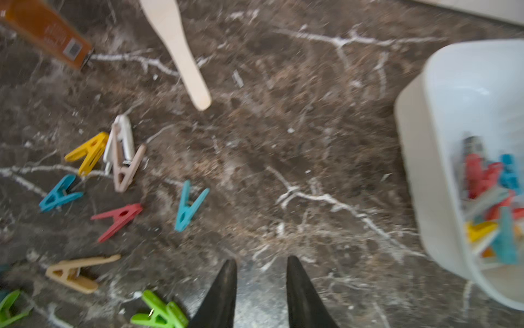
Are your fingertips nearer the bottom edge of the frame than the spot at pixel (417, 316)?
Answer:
no
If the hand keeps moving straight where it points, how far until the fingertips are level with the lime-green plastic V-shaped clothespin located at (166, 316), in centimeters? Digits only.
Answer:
4.8
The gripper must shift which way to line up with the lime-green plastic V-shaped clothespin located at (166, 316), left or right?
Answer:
left
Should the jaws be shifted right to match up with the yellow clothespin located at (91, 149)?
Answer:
no
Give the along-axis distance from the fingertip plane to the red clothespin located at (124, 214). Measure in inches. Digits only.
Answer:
4.4
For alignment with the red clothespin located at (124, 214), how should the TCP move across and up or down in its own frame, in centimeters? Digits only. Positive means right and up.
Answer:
(-16.9, -6.6)
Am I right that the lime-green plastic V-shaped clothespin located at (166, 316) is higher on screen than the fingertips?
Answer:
no
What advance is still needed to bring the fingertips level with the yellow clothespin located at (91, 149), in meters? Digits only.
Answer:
0.152
